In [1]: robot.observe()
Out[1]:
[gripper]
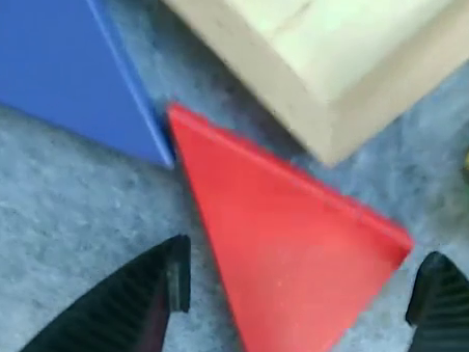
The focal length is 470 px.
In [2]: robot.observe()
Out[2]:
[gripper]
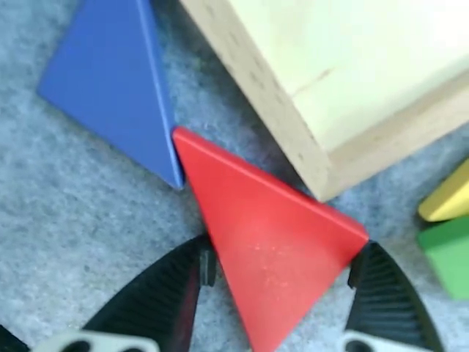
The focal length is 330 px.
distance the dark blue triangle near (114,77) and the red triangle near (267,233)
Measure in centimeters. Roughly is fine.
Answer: 6 cm
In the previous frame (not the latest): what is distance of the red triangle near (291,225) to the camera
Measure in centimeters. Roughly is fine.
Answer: 11 cm
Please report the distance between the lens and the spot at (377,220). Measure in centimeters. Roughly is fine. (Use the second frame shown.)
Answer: 11 cm
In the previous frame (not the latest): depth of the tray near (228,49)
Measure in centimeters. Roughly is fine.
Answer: 10 cm
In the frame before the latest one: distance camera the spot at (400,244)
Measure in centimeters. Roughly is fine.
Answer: 11 cm
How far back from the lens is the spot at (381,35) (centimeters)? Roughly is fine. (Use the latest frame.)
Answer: 8 cm
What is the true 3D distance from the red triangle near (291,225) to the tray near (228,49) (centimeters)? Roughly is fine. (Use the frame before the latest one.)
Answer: 4 cm
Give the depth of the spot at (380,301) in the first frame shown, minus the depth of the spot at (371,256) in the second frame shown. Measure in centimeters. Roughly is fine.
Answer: 3 cm
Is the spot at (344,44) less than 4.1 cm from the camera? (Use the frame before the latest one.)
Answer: Nope
